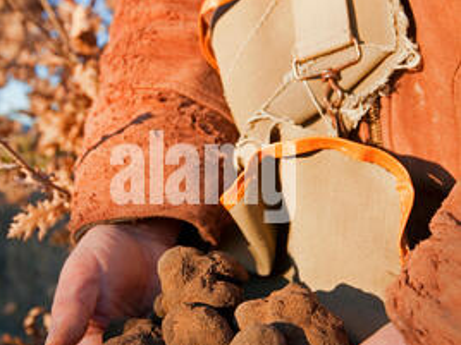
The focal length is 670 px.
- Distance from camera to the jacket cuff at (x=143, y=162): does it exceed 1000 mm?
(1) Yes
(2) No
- 2
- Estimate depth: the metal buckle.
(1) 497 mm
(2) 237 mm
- 1
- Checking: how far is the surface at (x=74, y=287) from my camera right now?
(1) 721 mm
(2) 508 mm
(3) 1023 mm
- 2
